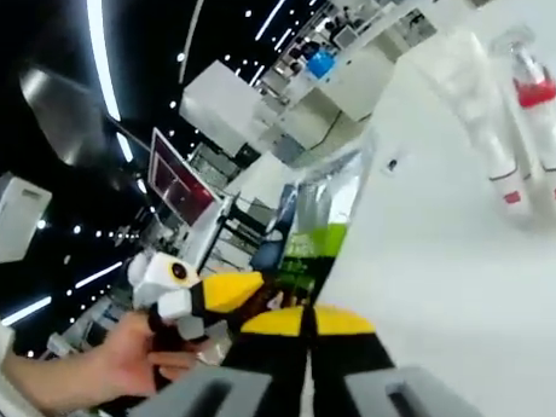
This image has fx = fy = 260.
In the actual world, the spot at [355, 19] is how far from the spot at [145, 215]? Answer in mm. Around 6190 millimetres.
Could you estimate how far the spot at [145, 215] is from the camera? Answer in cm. The depth is 529.3 centimetres.
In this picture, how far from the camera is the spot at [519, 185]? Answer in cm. The spot at [519, 185] sits about 13.4 centimetres away.
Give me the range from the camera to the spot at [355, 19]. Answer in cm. Roughly 385.2 centimetres from the viewpoint.
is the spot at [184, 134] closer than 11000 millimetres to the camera yes
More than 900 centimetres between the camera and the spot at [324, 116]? no
